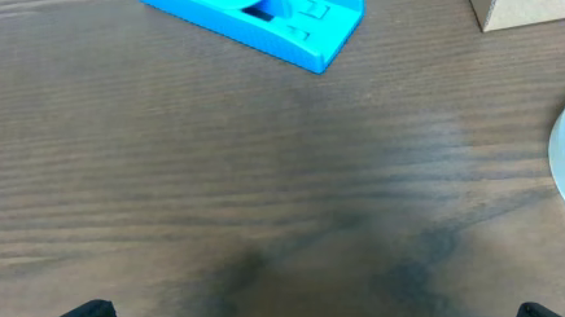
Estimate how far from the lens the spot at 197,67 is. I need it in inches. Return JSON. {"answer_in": 10.0}
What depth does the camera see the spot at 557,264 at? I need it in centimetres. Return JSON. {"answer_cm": 16.8}
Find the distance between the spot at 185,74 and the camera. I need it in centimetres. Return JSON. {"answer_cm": 25.2}
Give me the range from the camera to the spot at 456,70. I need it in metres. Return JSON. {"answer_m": 0.220}
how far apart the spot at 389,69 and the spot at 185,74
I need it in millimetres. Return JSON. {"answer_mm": 117}
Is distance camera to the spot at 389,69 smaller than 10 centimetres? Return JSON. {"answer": false}
